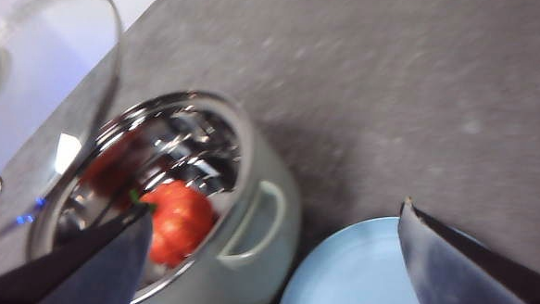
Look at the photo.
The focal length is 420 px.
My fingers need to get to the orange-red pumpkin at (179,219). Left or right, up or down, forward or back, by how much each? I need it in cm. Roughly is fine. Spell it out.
Nine centimetres left, fourteen centimetres down, twenty-two centimetres forward.
